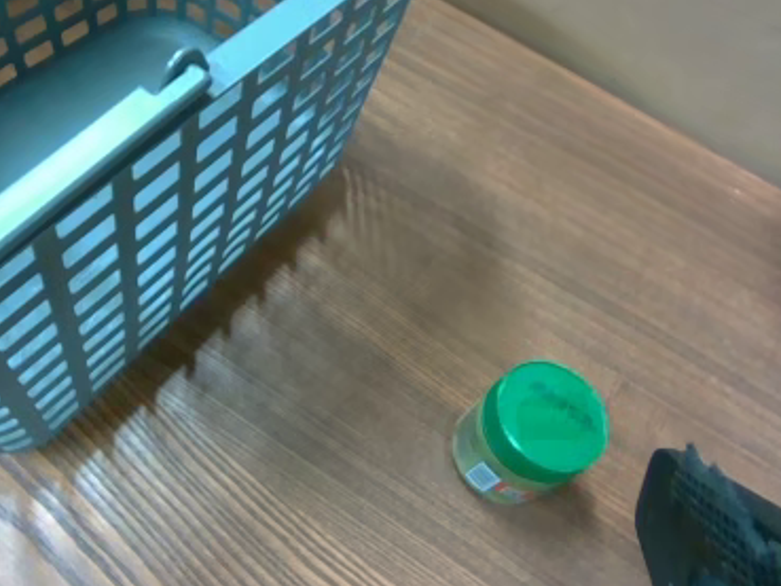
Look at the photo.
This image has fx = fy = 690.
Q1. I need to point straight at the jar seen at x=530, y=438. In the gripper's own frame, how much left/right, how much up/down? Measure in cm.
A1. Right: 12.8cm and down: 18.9cm.

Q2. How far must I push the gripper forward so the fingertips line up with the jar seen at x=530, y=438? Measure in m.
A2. About 0.222m.

